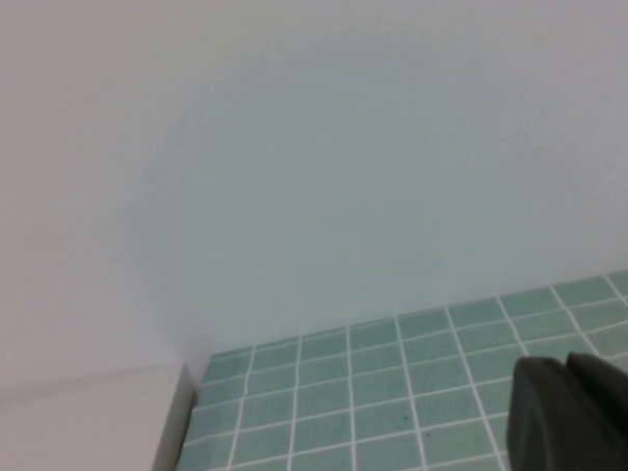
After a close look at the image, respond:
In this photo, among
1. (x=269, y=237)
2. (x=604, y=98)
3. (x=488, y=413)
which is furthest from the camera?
(x=269, y=237)

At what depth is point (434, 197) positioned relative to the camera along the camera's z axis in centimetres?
52.3

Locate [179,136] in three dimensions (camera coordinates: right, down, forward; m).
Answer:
(-0.109, -0.080, 0.513)

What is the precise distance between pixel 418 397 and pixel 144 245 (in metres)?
0.269

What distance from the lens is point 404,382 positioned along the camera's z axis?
0.484 m

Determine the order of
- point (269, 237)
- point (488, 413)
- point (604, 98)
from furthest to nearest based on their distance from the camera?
point (269, 237) > point (604, 98) > point (488, 413)

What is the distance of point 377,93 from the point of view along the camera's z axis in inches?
19.25

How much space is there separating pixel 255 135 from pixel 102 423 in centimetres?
27.9

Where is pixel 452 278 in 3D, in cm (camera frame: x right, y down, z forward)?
(12.2, 3.8, 55.4)

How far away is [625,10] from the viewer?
0.457 metres

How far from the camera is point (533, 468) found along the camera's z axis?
81mm

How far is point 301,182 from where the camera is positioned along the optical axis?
524 millimetres

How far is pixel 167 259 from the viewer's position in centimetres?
56.4

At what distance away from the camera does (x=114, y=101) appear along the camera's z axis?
504 millimetres

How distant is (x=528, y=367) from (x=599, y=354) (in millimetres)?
387

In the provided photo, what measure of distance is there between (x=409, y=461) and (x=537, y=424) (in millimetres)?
340

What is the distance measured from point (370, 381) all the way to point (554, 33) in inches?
11.62

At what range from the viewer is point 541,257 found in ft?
1.773

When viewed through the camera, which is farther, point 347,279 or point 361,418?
point 347,279

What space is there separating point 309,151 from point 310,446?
22.7 cm

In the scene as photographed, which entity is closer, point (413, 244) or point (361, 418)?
point (361, 418)

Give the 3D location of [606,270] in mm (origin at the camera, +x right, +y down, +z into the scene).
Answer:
(250, 30, 542)

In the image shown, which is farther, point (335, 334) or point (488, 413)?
point (335, 334)
